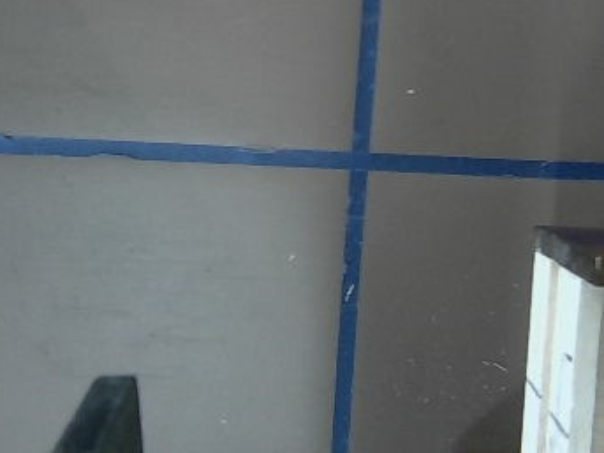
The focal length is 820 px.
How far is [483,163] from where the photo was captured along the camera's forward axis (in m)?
0.44

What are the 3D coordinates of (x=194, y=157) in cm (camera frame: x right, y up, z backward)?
(-5.8, 3.7, -44.5)

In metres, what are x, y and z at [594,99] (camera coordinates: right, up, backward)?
(0.155, 0.067, -0.430)

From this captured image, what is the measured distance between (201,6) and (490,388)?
0.26 meters

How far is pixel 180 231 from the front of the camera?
45.4cm

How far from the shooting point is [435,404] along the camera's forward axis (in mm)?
468

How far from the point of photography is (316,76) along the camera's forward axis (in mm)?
434

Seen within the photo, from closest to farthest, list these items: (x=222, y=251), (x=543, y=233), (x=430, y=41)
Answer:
(x=543, y=233) < (x=430, y=41) < (x=222, y=251)

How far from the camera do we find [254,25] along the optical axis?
42.9cm

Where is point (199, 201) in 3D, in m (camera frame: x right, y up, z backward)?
(-0.055, 0.014, -0.450)

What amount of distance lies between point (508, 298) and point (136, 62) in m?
0.24

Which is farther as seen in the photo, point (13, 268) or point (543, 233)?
point (13, 268)

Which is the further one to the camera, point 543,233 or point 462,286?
point 462,286

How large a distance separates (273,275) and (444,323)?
0.10m

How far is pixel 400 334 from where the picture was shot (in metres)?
0.46

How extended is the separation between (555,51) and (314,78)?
12.8 centimetres

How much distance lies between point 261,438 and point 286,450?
0.052ft

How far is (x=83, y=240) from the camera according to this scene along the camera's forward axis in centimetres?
45.7

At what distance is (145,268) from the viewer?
0.46m

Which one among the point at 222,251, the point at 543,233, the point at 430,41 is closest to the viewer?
the point at 543,233

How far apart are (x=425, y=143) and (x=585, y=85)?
3.53 inches

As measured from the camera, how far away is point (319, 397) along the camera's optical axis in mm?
470
